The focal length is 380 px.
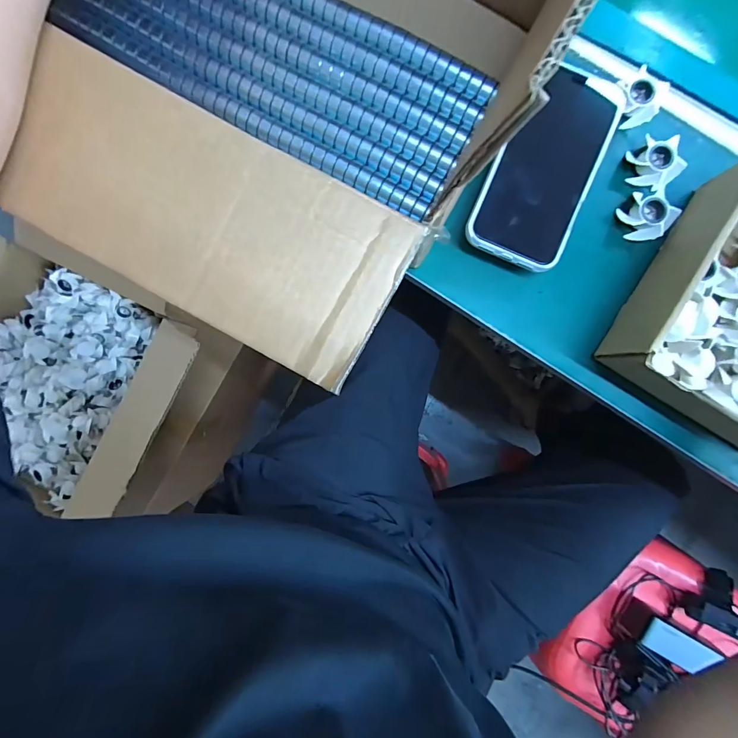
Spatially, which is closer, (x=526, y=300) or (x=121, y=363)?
(x=526, y=300)

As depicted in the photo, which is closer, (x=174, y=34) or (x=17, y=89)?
(x=17, y=89)

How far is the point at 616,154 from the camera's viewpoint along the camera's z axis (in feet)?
1.15

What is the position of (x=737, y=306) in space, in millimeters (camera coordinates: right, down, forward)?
(311, -52, 320)

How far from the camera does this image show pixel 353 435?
18.50 inches

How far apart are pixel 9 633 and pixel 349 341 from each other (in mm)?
192

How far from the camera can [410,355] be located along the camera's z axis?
47.7cm

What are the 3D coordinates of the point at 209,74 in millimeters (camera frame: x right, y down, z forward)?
(-136, -251, 324)

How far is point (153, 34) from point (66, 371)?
52.0 cm

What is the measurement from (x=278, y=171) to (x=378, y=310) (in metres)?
0.11

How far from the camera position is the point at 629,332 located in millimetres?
313

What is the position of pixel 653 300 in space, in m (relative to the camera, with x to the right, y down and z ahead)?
(0.230, -0.055, 0.307)

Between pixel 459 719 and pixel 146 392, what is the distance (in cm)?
52.5

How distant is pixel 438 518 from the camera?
0.52 metres

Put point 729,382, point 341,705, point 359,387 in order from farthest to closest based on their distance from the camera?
point 359,387 > point 729,382 > point 341,705

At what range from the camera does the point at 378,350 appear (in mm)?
456

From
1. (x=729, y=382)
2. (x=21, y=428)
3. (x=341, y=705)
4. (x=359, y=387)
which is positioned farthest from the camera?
(x=21, y=428)

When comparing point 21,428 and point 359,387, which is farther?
point 21,428

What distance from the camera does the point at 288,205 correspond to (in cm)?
23.9

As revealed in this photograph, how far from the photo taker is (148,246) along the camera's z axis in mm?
242

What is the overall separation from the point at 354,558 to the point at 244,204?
336 millimetres

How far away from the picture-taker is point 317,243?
0.790 feet

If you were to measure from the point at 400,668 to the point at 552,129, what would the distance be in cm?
44.8
